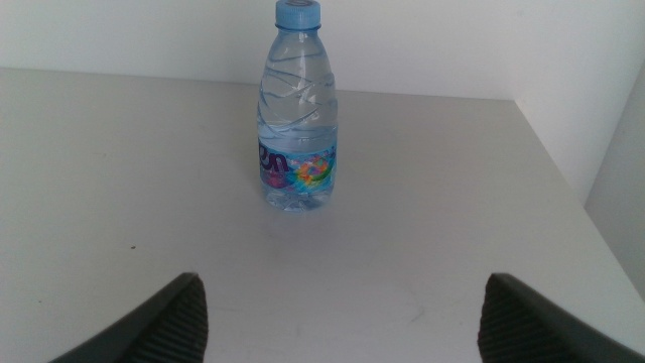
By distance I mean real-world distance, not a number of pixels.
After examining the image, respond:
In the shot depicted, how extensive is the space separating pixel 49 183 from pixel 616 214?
0.69 metres

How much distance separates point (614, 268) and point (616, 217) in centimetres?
34.7

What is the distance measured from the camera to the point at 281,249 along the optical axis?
0.35 metres

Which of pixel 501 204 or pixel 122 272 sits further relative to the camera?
pixel 501 204

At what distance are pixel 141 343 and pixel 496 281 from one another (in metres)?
0.08

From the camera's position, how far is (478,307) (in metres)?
0.31

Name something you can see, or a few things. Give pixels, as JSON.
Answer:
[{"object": "upright blue-capped water bottle", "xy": [298, 111]}]

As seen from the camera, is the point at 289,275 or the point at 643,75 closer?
the point at 289,275

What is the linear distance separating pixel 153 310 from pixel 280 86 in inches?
10.28

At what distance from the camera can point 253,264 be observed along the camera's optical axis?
333 mm

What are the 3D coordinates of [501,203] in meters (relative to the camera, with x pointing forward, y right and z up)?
(0.417, 0.169, -0.018)

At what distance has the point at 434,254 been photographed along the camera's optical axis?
351 mm

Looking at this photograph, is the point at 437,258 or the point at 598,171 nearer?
the point at 437,258

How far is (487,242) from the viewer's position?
367 millimetres

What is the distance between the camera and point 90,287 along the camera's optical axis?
30.7cm

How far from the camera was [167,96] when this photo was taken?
0.60 meters

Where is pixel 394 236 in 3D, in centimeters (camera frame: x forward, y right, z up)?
(36.9, 6.4, -4.3)

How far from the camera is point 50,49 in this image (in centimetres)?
62.0
